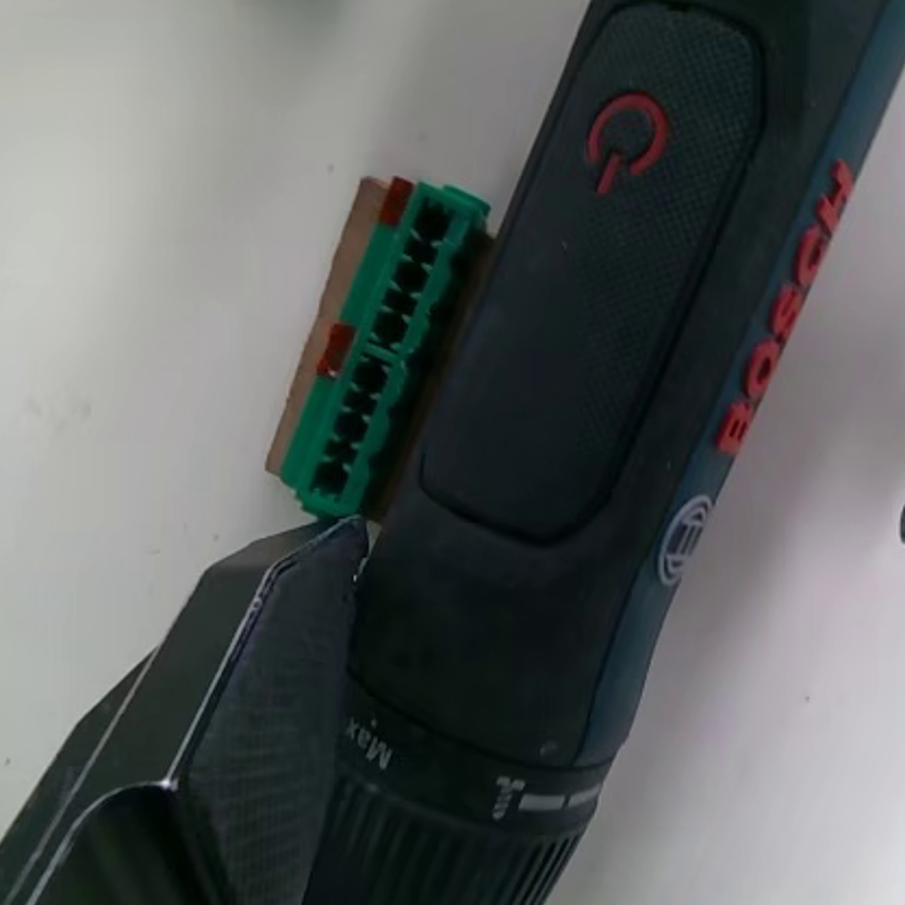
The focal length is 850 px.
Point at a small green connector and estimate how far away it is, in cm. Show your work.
Location: (411, 281)
Opposite edges: (333, 331), (425, 368)
Size in the image = sqrt((425 - 333)**2 + (368 - 331)**2) = 99 px
True size ~ 1.3 cm
Distance from the camera = focal length * true size / size in the image = 850 * 1.3 / 99 = 11.2 cm
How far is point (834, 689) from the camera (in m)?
0.118
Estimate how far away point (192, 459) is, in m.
0.124
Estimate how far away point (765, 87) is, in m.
0.081
